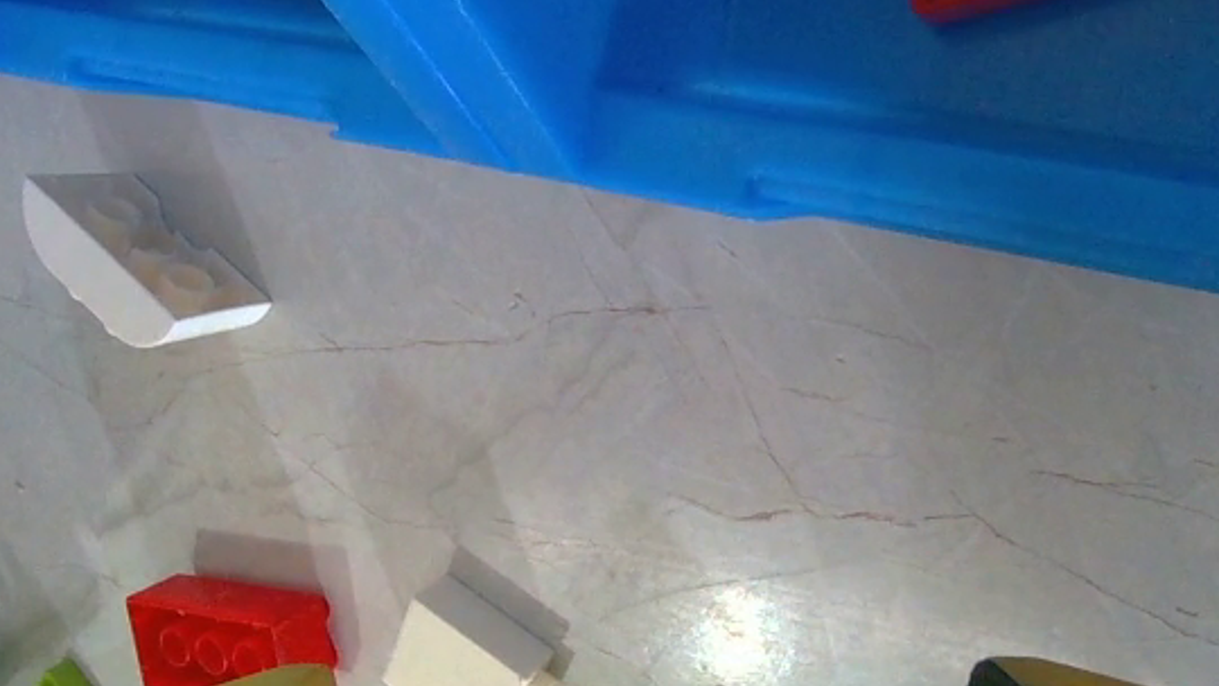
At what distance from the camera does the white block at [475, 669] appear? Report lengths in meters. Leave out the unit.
0.23
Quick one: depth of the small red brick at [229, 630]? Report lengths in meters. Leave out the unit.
0.26
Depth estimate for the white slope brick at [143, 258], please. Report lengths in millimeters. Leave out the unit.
238
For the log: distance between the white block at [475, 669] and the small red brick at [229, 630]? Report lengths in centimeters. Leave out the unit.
9
